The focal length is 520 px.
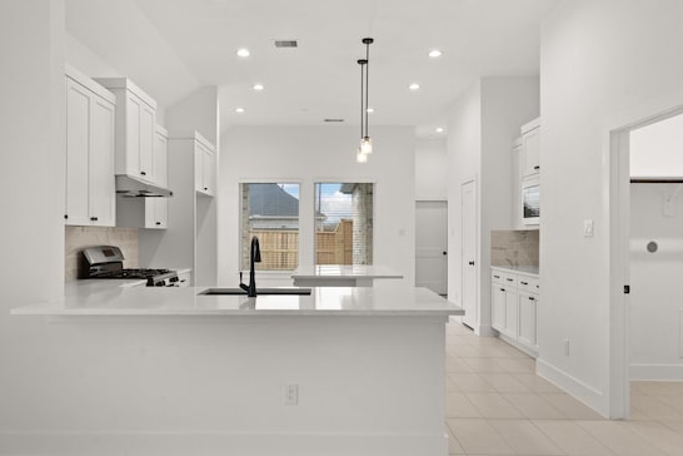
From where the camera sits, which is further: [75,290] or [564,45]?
[564,45]

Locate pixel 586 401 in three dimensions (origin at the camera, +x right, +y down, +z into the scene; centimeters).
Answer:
(176, 125, 379)

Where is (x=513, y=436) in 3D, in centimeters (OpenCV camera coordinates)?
(103, 125, 315)

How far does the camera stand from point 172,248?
5616 mm

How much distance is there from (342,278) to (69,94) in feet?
8.75

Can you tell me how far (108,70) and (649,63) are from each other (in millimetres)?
4206

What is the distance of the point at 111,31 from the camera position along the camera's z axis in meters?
4.25

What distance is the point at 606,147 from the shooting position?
358 cm

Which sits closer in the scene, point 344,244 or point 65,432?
point 65,432

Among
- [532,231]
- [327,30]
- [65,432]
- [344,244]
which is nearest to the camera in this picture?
[65,432]

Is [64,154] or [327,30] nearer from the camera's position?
[64,154]

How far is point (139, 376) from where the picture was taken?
274 cm

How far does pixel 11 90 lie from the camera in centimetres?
274

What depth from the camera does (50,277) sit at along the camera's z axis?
108 inches

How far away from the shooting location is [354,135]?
9033mm

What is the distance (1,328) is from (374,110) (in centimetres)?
619

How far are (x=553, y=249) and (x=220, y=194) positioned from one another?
5.93 meters

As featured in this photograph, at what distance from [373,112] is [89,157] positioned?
515 cm

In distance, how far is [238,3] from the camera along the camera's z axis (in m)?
4.24

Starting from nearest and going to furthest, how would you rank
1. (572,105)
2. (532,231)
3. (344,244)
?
(572,105), (532,231), (344,244)

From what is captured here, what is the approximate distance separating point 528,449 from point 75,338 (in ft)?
8.49

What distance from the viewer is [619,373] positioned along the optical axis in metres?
3.52

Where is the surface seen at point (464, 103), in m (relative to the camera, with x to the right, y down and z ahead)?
(1.66, -1.68, 7.08)
